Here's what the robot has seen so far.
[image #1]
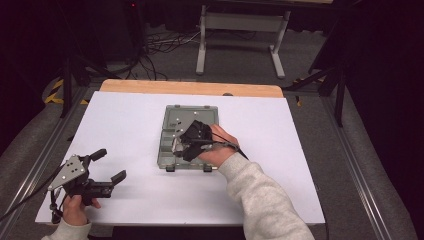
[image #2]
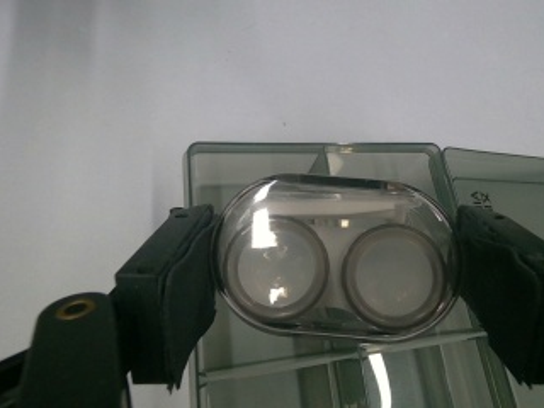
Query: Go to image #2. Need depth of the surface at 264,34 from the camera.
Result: The surface at 264,34 sits about 9.9 in away.
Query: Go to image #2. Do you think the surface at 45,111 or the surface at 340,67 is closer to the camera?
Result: Pretty sure it's the surface at 45,111.
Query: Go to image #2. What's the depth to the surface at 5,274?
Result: Somewhere near 7.0 in.
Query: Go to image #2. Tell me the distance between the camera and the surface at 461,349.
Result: Around 7.5 in.
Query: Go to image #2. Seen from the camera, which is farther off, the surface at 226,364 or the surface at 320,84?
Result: That's the surface at 320,84.
